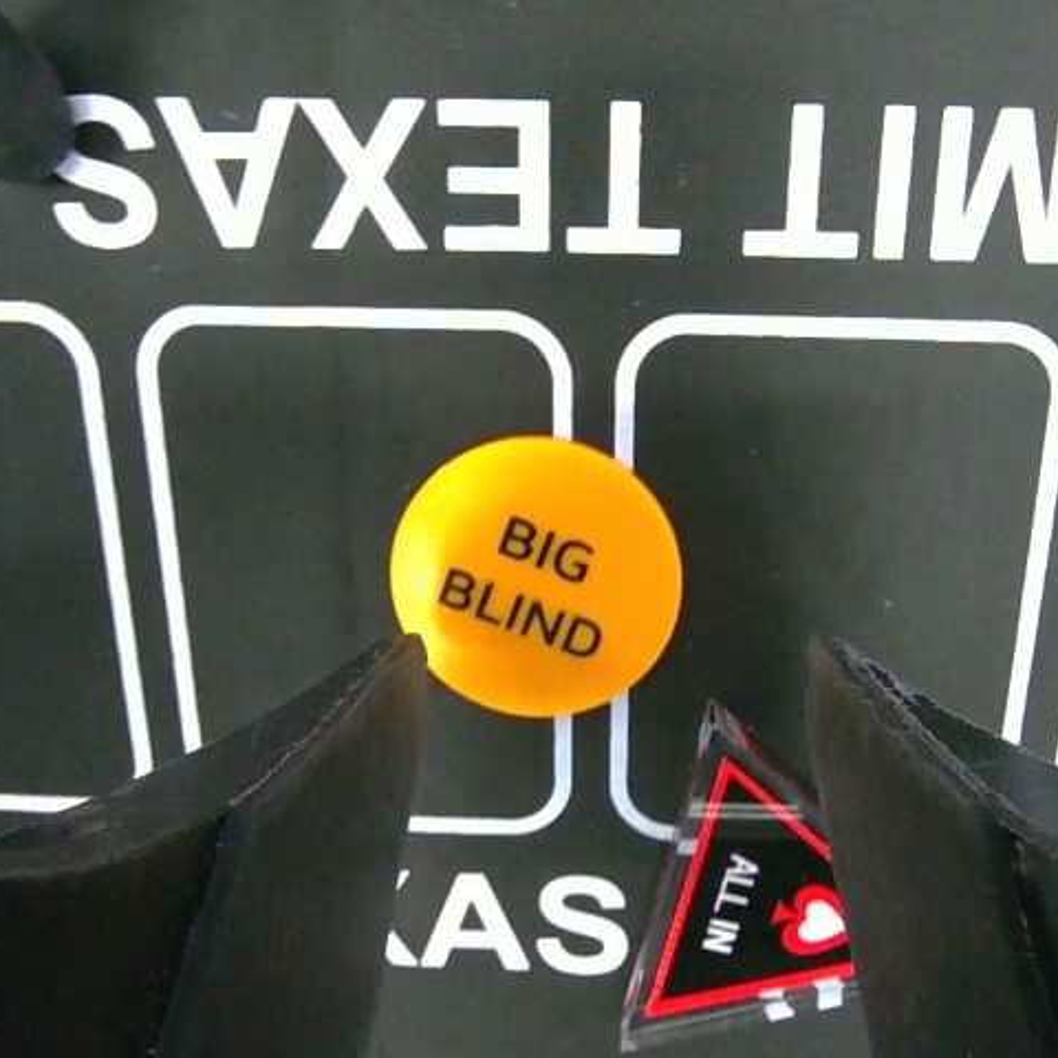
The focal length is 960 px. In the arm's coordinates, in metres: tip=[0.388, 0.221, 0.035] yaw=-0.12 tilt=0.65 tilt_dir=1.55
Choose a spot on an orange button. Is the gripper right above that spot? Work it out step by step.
Orange button: pixel (536, 556)
Where the gripper would land: (616, 681)
Error right in the image ≈ -0.013 m
Error up in the image ≈ 0.022 m
Image right, in the arm's axes = (cos(yaw), sin(yaw)) = (cos(-0.12), sin(-0.12)) = (0.993, -0.120)
Image up, in the arm's axes = (-sin(yaw), cos(yaw)) = (0.120, 0.993)
Move = error right · image right + error up · image up = -0.013 · (0.993, -0.120) + 0.022 · (0.120, 0.993) = (-0.010, 0.023) m
Target = tip + move = (0.388, 0.221) + (-0.010, 0.023) = (0.378, 0.244) m
Distance to move = √((-0.010)² + 0.023²) = 0.025 m
Lined up (within 0.02 m)? 0.025 ≥ 0.02, so no
